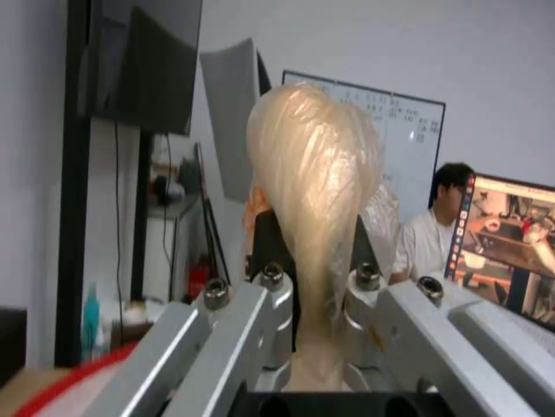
depth order the point at (x=526, y=79) vs the point at (x=219, y=98) - farther:
The point at (x=526, y=79)
the point at (x=65, y=151) z distance from camera:
0.63m
d_depth(the point at (x=213, y=263), the point at (x=137, y=190)):
1.44m
